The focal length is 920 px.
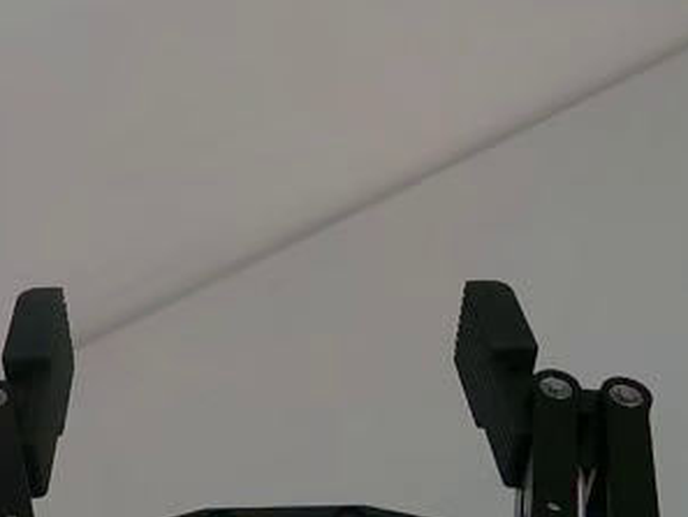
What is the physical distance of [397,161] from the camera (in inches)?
20.50

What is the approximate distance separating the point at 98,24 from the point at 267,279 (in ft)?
0.515

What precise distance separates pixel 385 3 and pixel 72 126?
0.179 m

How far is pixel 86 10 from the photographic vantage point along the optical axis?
38.0 cm

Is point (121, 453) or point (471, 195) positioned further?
point (471, 195)

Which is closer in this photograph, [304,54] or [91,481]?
[91,481]

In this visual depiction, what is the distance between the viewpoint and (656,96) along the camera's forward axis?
594mm

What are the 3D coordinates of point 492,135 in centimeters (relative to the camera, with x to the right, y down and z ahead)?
(8.7, -7.4, 55.9)

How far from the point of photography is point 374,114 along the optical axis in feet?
1.634

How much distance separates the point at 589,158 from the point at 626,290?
140 millimetres

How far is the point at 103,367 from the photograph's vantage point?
0.426m

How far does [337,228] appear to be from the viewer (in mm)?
505

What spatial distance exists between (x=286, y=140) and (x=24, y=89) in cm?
14.2

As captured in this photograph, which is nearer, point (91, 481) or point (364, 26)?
point (91, 481)

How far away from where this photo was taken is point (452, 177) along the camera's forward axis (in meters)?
0.531

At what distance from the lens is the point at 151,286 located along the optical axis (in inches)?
17.73

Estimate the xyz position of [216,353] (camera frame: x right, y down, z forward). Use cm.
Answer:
(-6.0, 4.4, 42.1)

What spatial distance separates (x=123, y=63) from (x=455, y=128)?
0.214m

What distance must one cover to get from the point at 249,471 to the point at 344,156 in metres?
0.203

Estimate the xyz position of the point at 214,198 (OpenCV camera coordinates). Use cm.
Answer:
(-6.5, -3.0, 45.3)

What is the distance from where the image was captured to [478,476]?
342 mm
